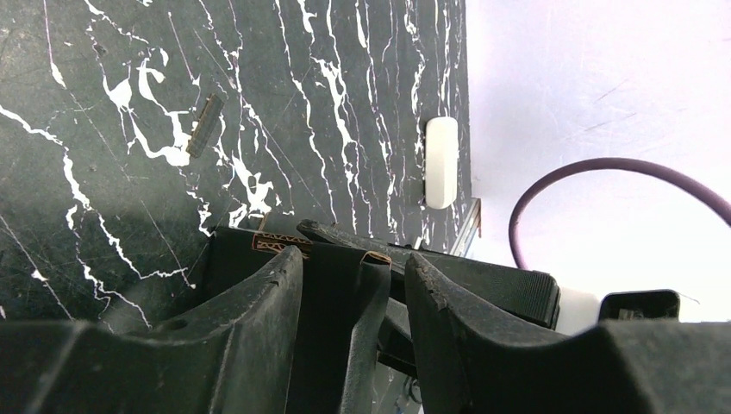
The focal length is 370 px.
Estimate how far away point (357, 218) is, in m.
0.300
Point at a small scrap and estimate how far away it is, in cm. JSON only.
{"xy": [214, 103], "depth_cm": 16.7}
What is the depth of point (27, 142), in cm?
11.0
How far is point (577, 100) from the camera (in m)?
0.565
